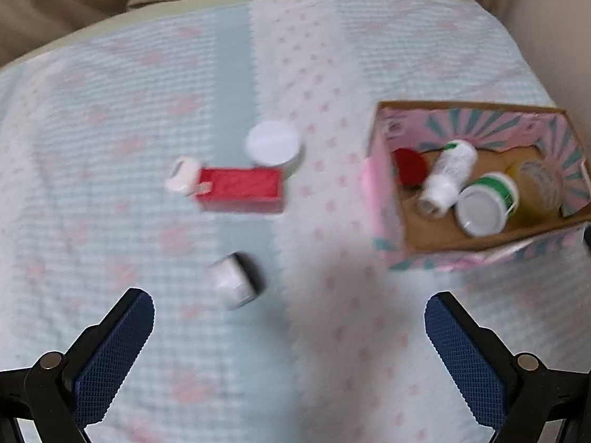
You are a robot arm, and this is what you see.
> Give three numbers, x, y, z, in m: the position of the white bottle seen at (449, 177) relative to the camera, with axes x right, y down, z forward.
0.186, -0.032, 0.346
